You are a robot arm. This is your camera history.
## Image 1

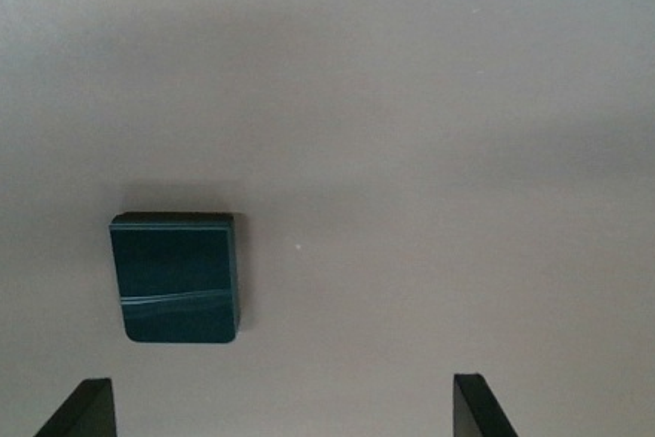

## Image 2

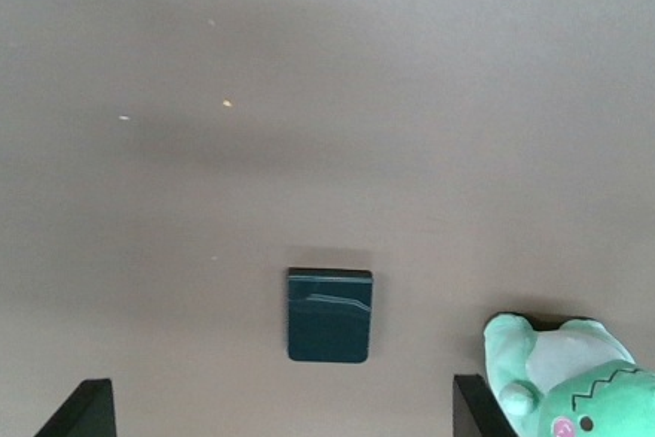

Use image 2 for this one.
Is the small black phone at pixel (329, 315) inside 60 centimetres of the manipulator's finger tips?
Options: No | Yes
Yes
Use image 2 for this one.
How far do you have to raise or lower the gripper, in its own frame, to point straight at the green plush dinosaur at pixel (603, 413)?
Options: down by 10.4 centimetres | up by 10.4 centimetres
down by 10.4 centimetres
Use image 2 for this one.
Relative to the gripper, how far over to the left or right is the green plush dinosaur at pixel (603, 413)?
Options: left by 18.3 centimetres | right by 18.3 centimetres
right by 18.3 centimetres
